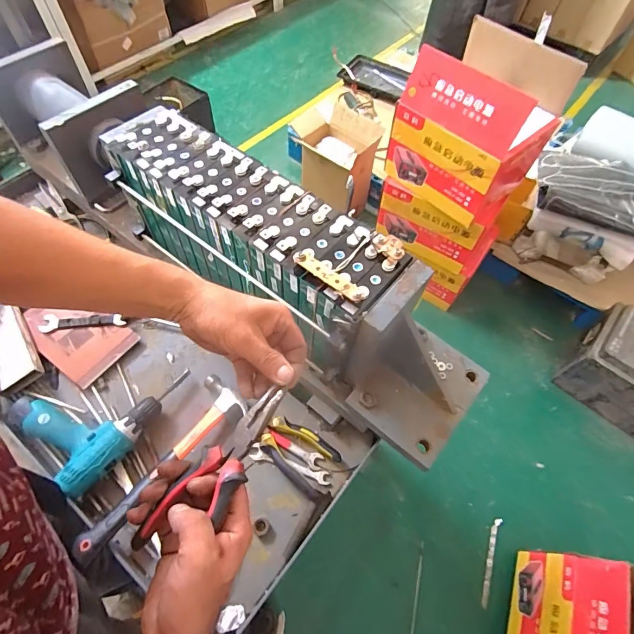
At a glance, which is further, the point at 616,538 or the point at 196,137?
the point at 616,538

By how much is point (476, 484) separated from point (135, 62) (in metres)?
2.722

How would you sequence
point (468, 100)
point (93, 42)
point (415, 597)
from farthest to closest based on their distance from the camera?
point (93, 42) > point (415, 597) > point (468, 100)

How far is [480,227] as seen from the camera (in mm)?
1263

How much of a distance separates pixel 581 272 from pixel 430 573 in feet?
4.039

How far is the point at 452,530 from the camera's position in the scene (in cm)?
122.6

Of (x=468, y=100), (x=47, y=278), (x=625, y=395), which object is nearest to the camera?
(x=47, y=278)

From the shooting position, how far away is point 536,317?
1628 mm

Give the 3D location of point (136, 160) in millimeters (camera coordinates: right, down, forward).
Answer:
(-280, -242, 623)

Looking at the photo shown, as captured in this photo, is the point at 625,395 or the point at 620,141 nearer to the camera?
the point at 625,395

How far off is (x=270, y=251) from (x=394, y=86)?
2.046 metres

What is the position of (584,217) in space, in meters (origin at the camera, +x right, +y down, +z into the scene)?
(0.933, -0.346, 1.400)

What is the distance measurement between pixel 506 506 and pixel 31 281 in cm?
142.4

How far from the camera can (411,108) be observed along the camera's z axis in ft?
3.749

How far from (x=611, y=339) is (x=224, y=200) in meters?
1.349

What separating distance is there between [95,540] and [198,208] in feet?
1.653

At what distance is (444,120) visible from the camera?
3.604 feet

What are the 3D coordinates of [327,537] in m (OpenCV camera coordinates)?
(0.033, 0.709, 1.281)

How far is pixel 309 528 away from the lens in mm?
628

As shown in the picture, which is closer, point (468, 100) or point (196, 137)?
point (196, 137)

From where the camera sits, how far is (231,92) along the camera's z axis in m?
2.340

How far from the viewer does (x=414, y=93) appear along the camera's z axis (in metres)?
1.124

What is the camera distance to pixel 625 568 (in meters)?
0.852
